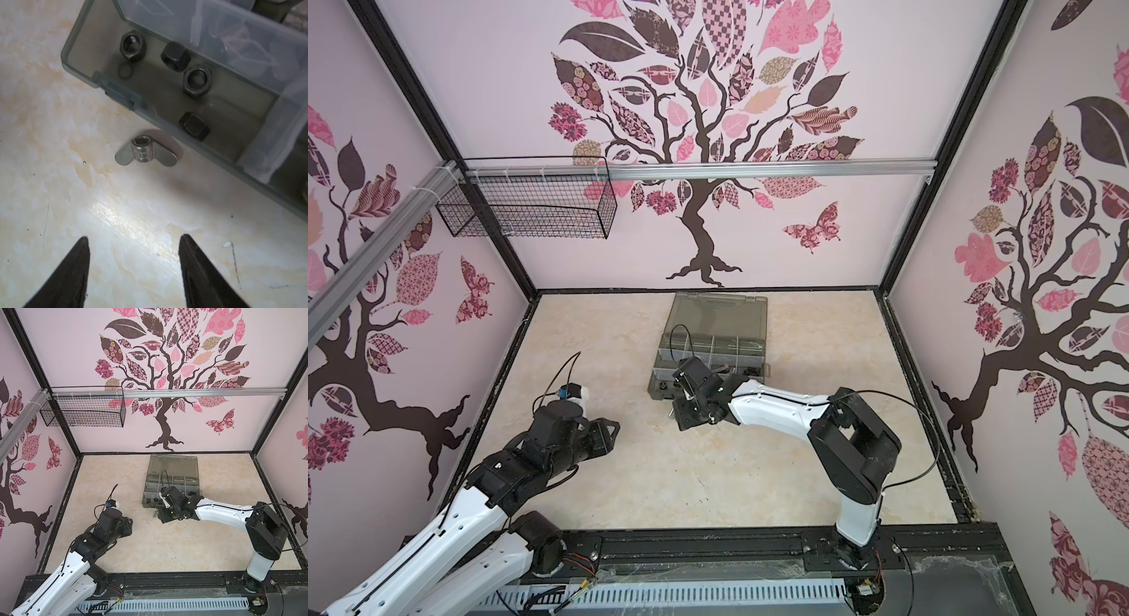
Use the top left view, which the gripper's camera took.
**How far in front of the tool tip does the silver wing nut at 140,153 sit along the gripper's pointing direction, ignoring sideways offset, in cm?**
6.2

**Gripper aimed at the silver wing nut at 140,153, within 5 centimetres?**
Yes.

